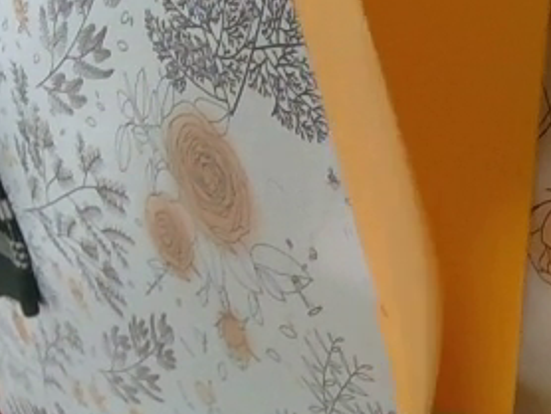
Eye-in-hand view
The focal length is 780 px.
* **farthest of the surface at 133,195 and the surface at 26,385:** the surface at 26,385
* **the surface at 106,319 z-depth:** 13.5 inches
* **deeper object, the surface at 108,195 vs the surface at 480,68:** the surface at 108,195
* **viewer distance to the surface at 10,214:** 15.4 inches
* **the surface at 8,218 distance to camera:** 15.4 inches
